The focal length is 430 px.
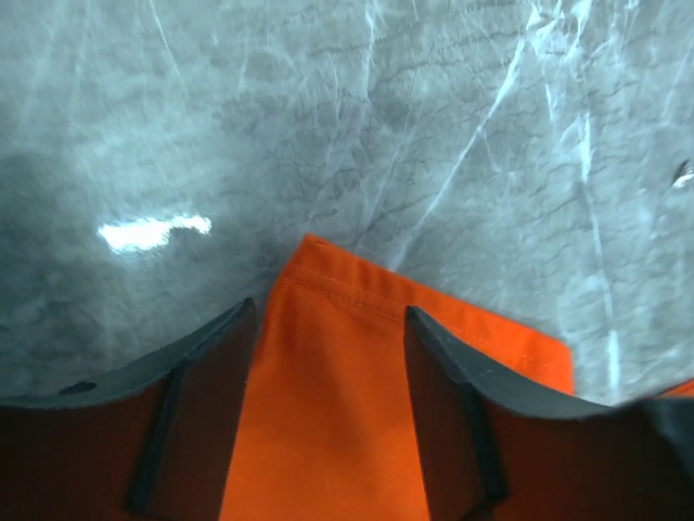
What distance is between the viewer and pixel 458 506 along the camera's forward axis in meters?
0.08

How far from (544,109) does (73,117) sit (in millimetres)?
193

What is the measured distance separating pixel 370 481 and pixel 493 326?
0.09 meters

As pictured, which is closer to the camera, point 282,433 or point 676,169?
point 282,433

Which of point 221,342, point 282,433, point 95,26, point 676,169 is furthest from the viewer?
point 676,169

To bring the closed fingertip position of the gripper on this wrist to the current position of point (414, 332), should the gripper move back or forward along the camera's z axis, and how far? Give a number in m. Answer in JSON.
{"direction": "back", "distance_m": 0.021}

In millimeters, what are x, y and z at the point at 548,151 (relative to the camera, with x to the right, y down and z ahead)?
(94, -52, 195)

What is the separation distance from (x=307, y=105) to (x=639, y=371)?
0.717 feet

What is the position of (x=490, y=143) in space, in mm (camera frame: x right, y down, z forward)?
(64, -53, 187)

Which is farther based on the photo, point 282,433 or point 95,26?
point 282,433

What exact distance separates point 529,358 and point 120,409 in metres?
0.19

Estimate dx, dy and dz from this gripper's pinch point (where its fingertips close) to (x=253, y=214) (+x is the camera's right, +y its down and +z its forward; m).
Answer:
(-0.030, -0.037, 0.018)

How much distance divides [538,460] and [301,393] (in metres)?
0.14

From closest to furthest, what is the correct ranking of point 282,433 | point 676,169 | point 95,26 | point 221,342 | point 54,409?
1. point 54,409
2. point 221,342
3. point 95,26
4. point 282,433
5. point 676,169

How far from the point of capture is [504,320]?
200 mm

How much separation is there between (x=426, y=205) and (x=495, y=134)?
1.77 inches

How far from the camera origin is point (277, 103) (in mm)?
164

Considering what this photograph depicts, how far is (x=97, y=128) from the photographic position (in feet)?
0.49

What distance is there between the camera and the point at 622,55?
7.77 inches

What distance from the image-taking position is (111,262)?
158 millimetres

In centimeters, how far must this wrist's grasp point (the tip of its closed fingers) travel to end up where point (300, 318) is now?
3.0

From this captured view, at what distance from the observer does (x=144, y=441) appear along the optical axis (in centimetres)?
7.0

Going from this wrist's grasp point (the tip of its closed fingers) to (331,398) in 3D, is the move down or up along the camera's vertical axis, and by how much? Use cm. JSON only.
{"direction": "down", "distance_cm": 4.0}

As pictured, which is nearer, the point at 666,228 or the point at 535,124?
the point at 535,124

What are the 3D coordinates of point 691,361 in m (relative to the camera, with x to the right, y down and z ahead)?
(0.192, 0.055, 0.233)

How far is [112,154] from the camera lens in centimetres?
15.3

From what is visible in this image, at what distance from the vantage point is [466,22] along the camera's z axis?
0.18 meters
